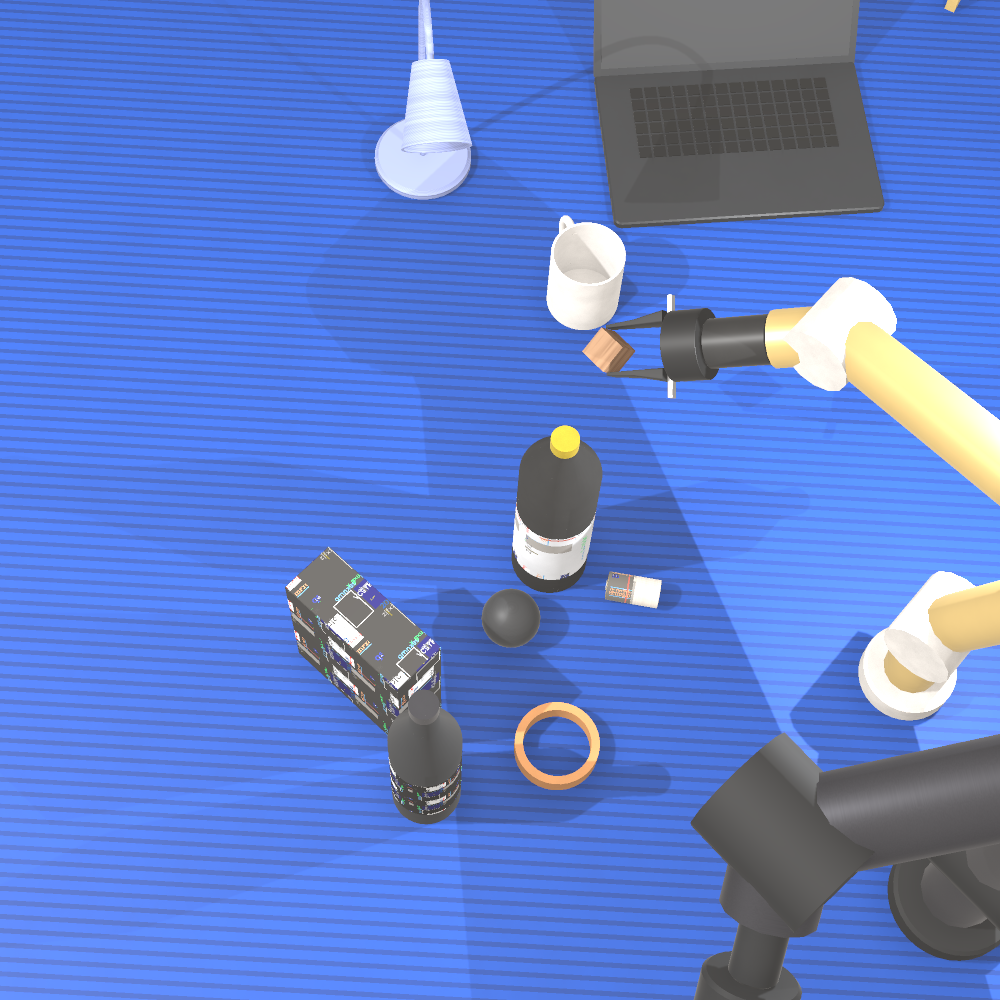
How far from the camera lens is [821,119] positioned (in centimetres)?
235.7

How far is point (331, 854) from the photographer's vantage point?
1941mm

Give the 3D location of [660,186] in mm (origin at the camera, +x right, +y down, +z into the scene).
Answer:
(207, -404, 2305)

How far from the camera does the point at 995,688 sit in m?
2.044

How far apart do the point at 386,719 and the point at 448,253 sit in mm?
641

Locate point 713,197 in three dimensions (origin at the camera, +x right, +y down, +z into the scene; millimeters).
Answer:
(275, -389, 2300)

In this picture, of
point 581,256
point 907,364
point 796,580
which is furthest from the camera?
point 581,256

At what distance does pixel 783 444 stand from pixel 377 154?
2.113 feet

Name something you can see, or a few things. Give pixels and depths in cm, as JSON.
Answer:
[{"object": "bottle", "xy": [555, 511], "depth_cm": 187.0}, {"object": "box", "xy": [361, 639], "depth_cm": 183.2}]

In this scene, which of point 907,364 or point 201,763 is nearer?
point 907,364

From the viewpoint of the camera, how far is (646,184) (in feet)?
7.565

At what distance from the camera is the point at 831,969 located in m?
1.905

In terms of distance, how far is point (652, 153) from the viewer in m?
2.326

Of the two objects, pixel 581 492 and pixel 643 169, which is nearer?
pixel 581 492

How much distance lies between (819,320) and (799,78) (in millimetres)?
691

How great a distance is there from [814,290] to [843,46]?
1.205 ft

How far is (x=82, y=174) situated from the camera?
2.301 m

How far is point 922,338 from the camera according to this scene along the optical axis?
7.333 ft
